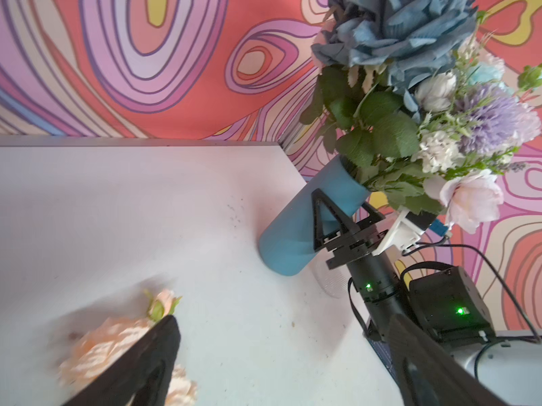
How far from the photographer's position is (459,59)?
19.4cm

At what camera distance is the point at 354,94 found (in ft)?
0.765

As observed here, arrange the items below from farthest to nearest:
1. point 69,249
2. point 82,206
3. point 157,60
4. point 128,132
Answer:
point 128,132 > point 157,60 > point 82,206 > point 69,249

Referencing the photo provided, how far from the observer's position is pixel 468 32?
159mm

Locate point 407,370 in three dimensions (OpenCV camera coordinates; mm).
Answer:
(49, 56, 79)

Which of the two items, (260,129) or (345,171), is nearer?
(345,171)

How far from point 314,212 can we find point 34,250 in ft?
1.049

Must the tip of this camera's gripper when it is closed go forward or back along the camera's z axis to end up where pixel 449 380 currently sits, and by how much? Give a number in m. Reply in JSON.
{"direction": "back", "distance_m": 0.036}

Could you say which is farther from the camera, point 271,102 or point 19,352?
point 271,102

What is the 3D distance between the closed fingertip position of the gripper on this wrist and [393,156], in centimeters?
18.7

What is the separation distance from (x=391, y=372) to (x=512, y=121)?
1.462 feet

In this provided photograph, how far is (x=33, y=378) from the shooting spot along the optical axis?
21.1 centimetres

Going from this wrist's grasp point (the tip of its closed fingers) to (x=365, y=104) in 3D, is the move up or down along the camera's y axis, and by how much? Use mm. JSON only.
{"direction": "up", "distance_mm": 142}

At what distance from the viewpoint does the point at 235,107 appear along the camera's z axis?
0.534 m

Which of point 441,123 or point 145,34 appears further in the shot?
point 145,34

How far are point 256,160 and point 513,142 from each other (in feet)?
1.579

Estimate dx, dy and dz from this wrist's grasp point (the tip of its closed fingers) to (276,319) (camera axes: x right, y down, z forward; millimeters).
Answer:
(6, 125, 273)

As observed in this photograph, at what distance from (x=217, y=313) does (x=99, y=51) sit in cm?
36.8

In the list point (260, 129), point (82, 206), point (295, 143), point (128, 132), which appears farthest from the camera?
point (295, 143)

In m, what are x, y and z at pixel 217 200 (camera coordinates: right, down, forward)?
(-0.101, -0.006, 0.443)

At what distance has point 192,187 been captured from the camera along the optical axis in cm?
42.7

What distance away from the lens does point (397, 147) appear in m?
0.204

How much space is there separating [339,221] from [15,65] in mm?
425

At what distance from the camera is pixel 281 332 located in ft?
1.175

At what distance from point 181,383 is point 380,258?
252mm

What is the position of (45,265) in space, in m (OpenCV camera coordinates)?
(-0.238, 0.062, 0.256)

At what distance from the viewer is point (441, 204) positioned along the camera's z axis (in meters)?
0.228
